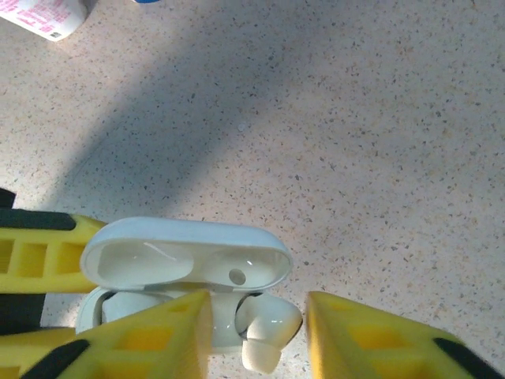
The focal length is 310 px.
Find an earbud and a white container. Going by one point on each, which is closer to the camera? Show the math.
Earbud: at (267, 320), depth ~ 9.5 cm
White container: at (51, 19), depth ~ 33.9 cm
Compare the depths: 9.5 < 33.9
Answer: earbud
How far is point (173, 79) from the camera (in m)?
0.321
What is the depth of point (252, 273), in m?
0.098
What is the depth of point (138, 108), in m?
0.330
